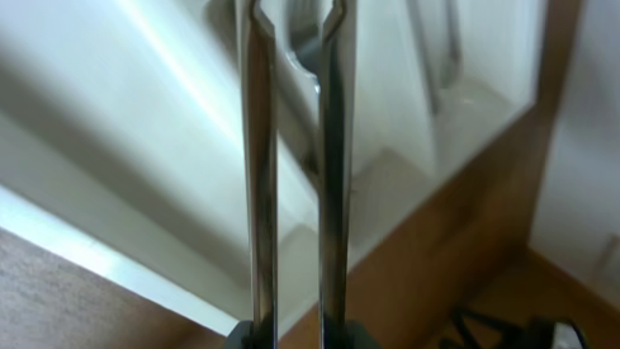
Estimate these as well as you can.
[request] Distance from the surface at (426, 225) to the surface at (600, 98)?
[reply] 26.9cm.
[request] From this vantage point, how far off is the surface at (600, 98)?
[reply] 51.9cm.
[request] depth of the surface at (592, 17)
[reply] 46.2cm.
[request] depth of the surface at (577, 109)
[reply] 55.7cm.
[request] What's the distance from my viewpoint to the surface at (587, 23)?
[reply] 47.0cm.
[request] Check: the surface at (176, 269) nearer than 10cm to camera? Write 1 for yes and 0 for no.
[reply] 0
